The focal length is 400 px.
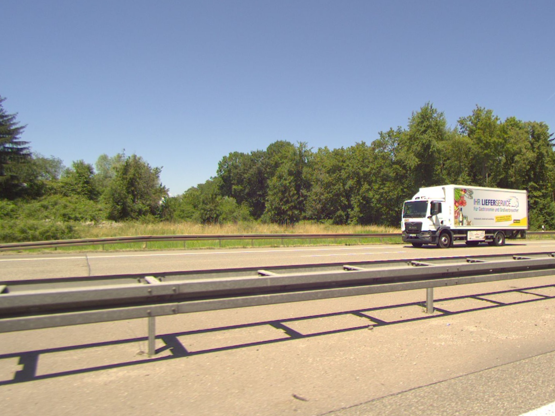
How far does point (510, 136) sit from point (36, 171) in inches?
2779

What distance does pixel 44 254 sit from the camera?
54.2 feet

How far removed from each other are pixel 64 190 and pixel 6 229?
1210 inches

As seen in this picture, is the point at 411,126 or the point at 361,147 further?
the point at 361,147

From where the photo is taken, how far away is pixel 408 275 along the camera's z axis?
17.5ft

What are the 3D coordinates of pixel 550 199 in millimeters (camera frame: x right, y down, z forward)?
(48033, -1477, 65529)

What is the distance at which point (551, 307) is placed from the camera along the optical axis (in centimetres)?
592

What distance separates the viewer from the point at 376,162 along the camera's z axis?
6338 centimetres

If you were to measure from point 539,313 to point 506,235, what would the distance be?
2248cm

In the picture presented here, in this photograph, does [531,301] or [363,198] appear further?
[363,198]

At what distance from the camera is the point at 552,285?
7.68 m

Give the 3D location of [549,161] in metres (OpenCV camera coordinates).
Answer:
(47.16, -7.70, 64.77)

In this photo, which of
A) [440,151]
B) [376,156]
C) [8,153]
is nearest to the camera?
[8,153]

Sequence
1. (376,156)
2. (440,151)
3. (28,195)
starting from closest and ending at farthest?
(28,195) < (440,151) < (376,156)

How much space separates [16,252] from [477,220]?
2404cm

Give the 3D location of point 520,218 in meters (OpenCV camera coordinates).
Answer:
(16.42, 0.67, 25.38)

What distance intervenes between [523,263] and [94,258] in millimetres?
13118

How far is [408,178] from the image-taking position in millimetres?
57428

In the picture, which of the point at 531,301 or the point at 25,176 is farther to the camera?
the point at 25,176

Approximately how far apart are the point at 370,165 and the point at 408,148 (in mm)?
11256

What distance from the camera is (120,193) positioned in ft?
177

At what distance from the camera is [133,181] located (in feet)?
184

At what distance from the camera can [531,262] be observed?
6.54 m
